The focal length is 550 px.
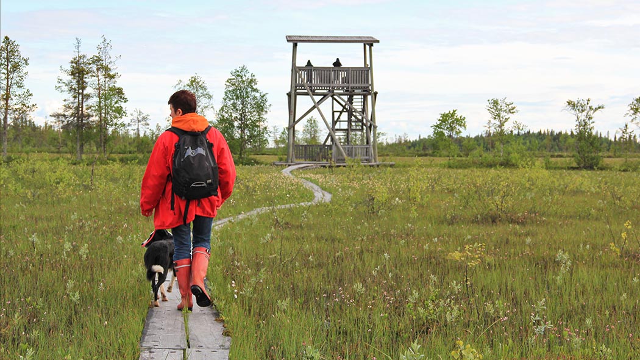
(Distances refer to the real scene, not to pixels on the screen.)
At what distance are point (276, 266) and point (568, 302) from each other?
3.68m

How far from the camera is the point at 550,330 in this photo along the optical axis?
5.26 m

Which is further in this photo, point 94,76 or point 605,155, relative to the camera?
point 605,155

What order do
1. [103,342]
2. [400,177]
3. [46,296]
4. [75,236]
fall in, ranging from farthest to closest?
1. [400,177]
2. [75,236]
3. [46,296]
4. [103,342]

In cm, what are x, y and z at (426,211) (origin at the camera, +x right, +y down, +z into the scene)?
(265, 78, 1374)

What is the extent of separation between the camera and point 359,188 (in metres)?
20.3

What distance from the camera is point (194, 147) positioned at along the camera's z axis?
562cm

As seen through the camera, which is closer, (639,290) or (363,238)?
(639,290)

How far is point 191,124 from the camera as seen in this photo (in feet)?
18.7

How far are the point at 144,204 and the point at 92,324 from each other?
1.29 meters

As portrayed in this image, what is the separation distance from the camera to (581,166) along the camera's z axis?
3991cm

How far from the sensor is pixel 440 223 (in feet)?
39.8

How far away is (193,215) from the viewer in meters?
5.75

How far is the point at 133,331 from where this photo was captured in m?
5.10

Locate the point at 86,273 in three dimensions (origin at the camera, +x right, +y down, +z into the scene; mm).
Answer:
(-3062, 1221, 7234)

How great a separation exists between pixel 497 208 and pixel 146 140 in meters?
51.1

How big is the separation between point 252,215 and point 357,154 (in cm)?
2670

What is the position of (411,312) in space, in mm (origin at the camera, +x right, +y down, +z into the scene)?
(931, 1339, 5590)

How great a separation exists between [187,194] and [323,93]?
33.3 m

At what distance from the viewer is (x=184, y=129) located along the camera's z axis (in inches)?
224

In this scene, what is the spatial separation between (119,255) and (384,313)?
453 cm

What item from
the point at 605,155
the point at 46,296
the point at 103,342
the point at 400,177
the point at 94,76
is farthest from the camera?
the point at 605,155

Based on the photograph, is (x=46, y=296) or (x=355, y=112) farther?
(x=355, y=112)
